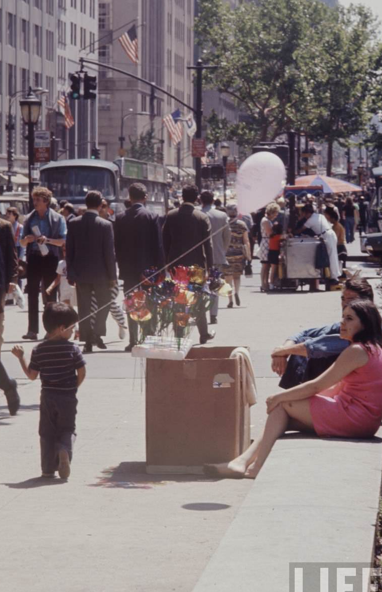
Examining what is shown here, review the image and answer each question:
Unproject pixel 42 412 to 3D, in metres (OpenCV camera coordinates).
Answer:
(-0.91, 0.72, 7.80)

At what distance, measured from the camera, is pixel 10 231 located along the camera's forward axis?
11.8m

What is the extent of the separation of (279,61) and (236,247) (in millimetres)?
56684

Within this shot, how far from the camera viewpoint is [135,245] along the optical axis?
14.2 m

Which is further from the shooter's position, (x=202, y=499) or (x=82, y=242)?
(x=82, y=242)

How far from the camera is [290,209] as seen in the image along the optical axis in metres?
29.9

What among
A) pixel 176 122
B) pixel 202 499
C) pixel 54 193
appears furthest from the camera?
pixel 176 122

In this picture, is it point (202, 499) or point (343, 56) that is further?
point (343, 56)

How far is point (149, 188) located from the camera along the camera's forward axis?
4562 cm

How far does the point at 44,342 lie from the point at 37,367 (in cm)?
16

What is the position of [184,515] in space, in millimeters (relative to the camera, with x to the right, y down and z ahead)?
(-35, 1182, 6840)

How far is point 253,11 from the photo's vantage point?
3064 inches

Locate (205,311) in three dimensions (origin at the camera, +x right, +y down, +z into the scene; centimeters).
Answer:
(10, 11, 870)

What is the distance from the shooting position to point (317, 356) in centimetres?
802

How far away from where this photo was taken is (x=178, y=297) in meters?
8.25

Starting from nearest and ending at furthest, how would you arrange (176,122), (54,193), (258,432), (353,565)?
1. (353,565)
2. (258,432)
3. (54,193)
4. (176,122)

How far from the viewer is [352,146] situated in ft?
260

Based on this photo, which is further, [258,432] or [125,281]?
[125,281]

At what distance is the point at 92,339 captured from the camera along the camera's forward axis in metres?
14.3

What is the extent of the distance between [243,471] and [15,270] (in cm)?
458

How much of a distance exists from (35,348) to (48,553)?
213cm

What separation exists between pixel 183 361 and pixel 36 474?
1167 mm

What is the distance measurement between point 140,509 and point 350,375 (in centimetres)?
146
